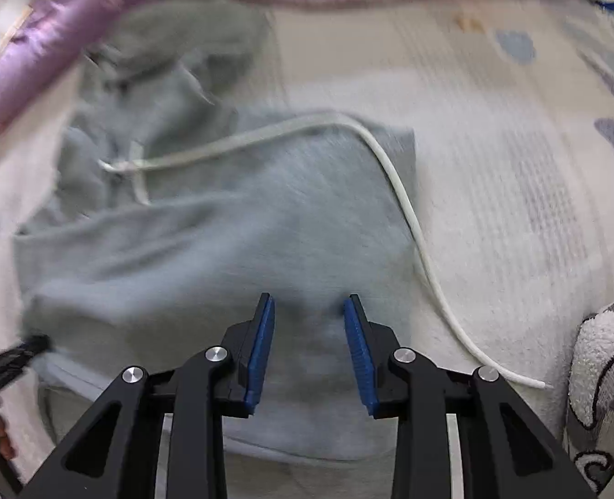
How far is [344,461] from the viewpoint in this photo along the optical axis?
0.498ft

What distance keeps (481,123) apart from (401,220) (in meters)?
0.12

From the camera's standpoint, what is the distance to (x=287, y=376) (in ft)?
0.53

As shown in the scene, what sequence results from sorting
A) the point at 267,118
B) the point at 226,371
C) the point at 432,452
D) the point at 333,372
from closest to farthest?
1. the point at 432,452
2. the point at 226,371
3. the point at 333,372
4. the point at 267,118

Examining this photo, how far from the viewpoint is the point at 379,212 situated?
6.65 inches

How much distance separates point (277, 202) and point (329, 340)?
3.51 inches

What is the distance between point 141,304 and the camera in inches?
6.64

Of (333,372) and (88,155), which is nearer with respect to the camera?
(333,372)

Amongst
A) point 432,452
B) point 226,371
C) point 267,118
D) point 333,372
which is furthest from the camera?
point 267,118

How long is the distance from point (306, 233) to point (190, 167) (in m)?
0.11

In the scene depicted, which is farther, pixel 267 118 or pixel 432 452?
pixel 267 118

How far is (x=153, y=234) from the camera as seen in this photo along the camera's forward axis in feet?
0.64

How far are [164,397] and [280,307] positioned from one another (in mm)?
97

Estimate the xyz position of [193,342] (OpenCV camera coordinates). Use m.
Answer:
(-0.070, 0.058, 0.158)

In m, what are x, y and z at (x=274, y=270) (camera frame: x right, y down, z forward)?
(-0.019, 0.012, 0.162)

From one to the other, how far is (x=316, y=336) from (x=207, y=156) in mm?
150

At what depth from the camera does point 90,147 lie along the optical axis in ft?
0.71

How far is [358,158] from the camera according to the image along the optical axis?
0.571 feet

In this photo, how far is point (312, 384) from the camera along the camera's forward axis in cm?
16.0

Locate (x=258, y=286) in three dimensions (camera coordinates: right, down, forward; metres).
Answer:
(-0.028, 0.021, 0.158)

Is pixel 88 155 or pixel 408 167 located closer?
pixel 408 167

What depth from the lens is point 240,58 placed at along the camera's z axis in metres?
0.22

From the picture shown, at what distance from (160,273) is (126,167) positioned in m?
0.11
